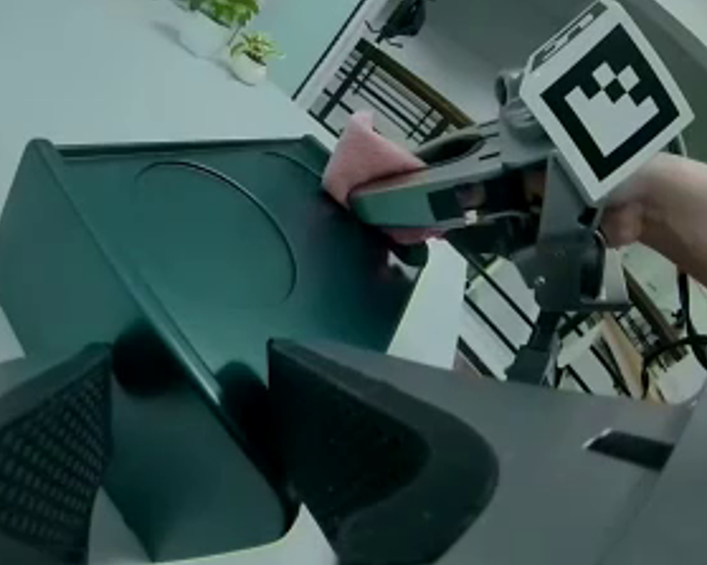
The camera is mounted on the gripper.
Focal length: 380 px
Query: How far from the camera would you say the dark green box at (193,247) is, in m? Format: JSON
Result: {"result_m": 0.129}
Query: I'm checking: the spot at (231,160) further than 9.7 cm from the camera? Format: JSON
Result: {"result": true}
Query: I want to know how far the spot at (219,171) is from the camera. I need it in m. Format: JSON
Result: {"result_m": 0.174}
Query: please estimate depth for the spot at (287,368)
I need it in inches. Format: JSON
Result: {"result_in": 3.7}
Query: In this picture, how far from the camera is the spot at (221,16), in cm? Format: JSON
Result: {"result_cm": 44.6}
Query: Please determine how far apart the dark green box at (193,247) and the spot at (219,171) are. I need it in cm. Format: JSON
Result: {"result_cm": 6.3}
